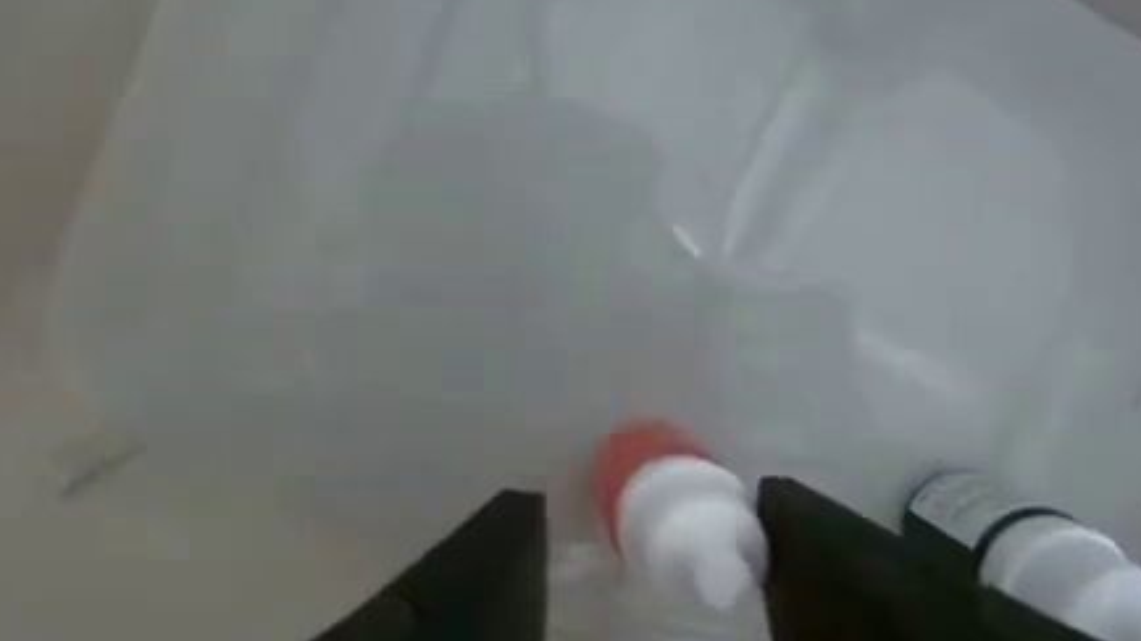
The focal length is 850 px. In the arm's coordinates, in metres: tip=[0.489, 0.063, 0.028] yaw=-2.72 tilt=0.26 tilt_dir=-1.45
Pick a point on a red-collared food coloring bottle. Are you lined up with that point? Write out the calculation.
Red-collared food coloring bottle: pixel (674, 513)
Spot straight below the gripper: (657, 508)
Gap right in the image ≈ -0.001 m
Gap up in the image ≈ 0.004 m
Image right, in the arm's axes = (cos(yaw), sin(yaw)) = (cos(-2.72), sin(-2.72)) = (-0.912, -0.409)
Image up, in the arm's axes = (-sin(yaw), cos(yaw)) = (0.409, -0.912)
Move = gap right × image right + gap up × image up = -0.001 × (-0.912, -0.409) + 0.004 × (0.409, -0.912) = (0.003, -0.003) m
Goal = tip + move = (0.489, 0.063) + (0.003, -0.003) = (0.492, 0.060) m
Distance to move = √(0.003² + (-0.003)²) = 0.004 m
Lined up (within 0.02 m)? 0.004 < 0.02, so yes
